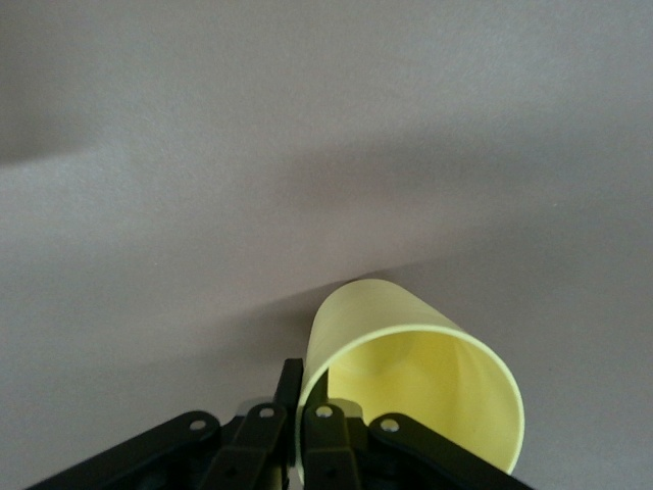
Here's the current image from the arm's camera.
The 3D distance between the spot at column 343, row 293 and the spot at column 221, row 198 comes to 0.075 meters.
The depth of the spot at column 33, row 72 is 0.173 meters.
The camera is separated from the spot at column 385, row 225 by 0.202 meters.
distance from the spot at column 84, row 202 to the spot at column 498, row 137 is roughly 0.204 meters
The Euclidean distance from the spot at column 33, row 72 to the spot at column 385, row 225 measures 0.174 meters.
